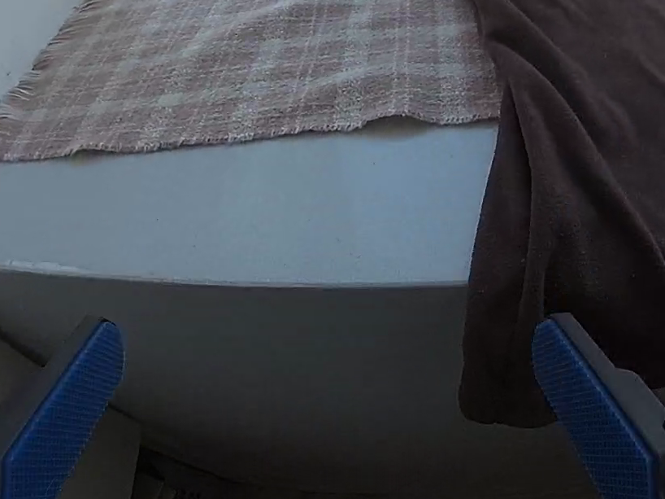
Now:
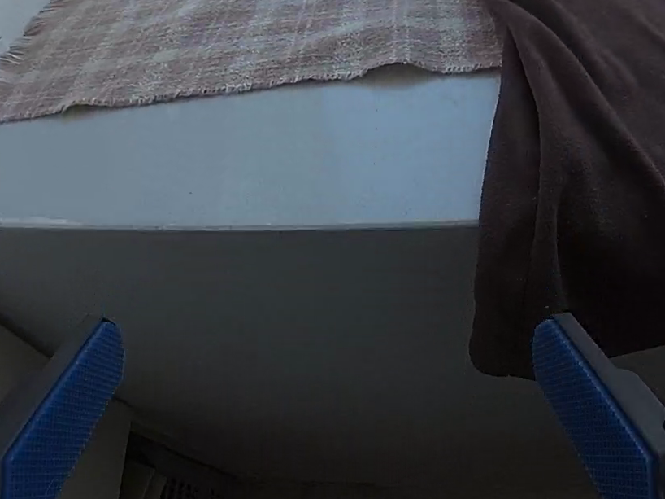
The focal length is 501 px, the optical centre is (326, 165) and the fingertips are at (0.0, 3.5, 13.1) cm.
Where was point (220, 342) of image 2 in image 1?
[224, 373]
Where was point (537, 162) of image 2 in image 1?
[527, 223]
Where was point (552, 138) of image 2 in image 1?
[543, 197]
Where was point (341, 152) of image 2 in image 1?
[338, 208]
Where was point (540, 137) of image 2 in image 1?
[531, 197]
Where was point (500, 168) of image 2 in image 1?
[492, 225]
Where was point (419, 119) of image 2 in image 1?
[416, 173]
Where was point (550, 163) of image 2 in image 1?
[540, 225]
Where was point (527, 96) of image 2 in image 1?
[521, 153]
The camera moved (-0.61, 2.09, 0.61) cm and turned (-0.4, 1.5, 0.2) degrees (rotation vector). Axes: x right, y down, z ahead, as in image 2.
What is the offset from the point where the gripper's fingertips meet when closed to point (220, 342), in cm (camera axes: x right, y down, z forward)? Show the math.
Match in image 1: (224, 373)
Lens distortion: too large to triangulate
Depth ≈ 25.5 cm
Right of the camera ≈ -5.7 cm
Down from the camera ≈ 9.6 cm
From the fingertips = (right, down, depth) − fingertips = (-5.7, 9.6, 25.5) − (0.0, 3.5, 13.1) = (-5.7, 6.1, 12.4) cm
Between the fingers? no
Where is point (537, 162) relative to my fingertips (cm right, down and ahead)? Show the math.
Match in image 1: (527, 223)
Lens distortion: too large to triangulate
Depth ≈ 16.9 cm
Right of the camera ≈ 7.6 cm
Down from the camera ≈ -0.1 cm
From the fingertips = (right, down, depth) − fingertips = (7.6, -0.1, 16.9) − (0.0, 3.5, 13.1) = (7.6, -3.6, 3.8) cm
Between the fingers? no
